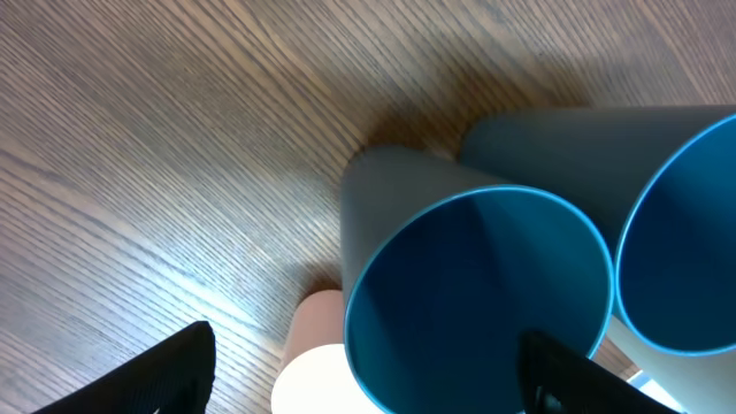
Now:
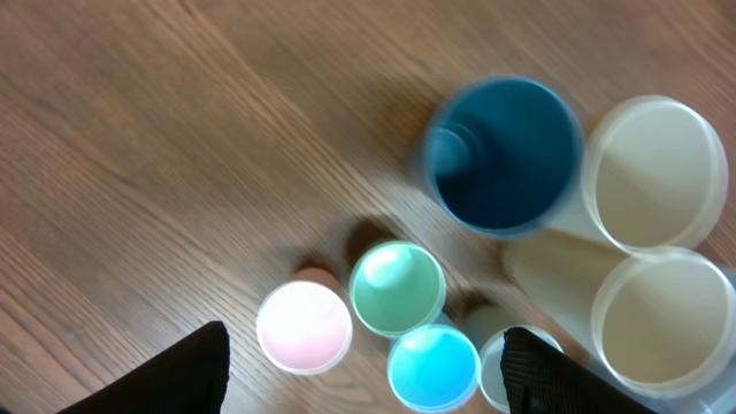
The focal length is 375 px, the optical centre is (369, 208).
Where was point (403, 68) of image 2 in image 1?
[468, 18]
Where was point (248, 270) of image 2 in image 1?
[244, 293]
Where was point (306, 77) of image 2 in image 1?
[327, 24]
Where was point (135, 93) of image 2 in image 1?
[47, 36]
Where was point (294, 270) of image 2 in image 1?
[305, 293]
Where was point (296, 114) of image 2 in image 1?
[310, 81]
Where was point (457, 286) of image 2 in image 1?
hidden
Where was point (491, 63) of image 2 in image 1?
[589, 18]
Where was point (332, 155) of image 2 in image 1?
[361, 143]
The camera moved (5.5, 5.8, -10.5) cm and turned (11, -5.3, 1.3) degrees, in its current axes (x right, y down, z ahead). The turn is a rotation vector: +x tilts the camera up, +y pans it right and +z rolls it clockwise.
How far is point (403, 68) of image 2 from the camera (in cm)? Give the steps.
Match in image 1: (468, 18)
Lens distortion: small
Corrected for the turn = (468, 18) rotated by (-11, 5.3, -1.3) degrees = (494, 95)
Disparity in x = 494 − 403 = 91 px
Pixels from centre = 494 − 369 = 125 px
Depth = (focal length × move right − pixels from centre × move ahead) / disparity = (375 × 5.5 − 125 × (-10.5)) / 91 = (2062.5 − (-1312.5)) / 91 = 3375 / 91 = 37.1 cm
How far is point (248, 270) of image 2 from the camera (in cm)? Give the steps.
Match in image 1: (244, 293)
Lens distortion: small
Corrected for the turn = (244, 293) rotated by (-11, 5.3, -1.3) degrees = (278, 372)
Disparity in y = 372 − 270 = 102 px
Pixels from centre = 372 − 208 = 164 px
Depth = (focal length × move down − pixels from centre × move ahead) / disparity = (375 × 5.8 − 164 × (-10.5)) / 102 = (2175 − (-1722)) / 102 = 3897 / 102 = 38.2 cm
